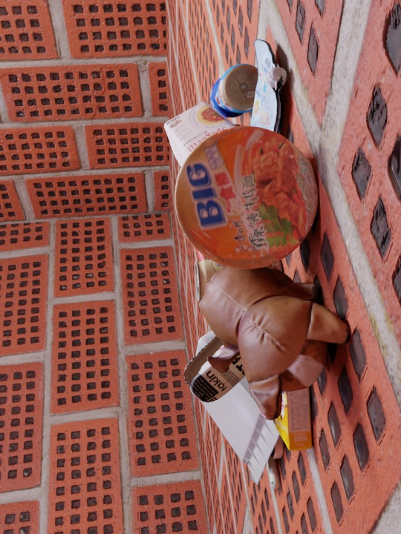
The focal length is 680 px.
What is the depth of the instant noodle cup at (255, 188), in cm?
76.6
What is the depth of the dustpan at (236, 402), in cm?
112.6
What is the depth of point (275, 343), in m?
0.661
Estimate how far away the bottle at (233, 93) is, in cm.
102.0
